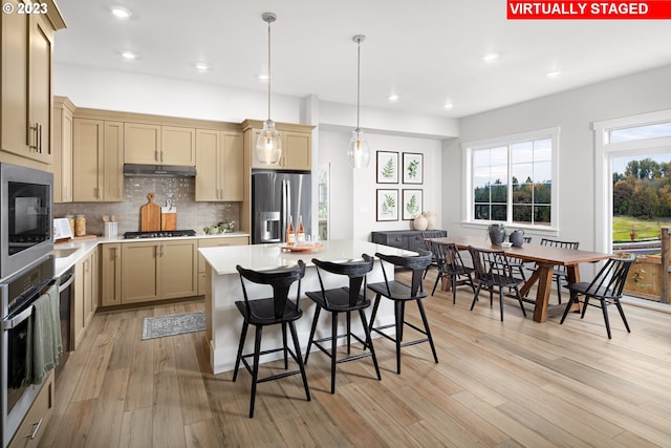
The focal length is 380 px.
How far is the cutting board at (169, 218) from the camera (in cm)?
513.3
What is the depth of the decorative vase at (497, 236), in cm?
504.7
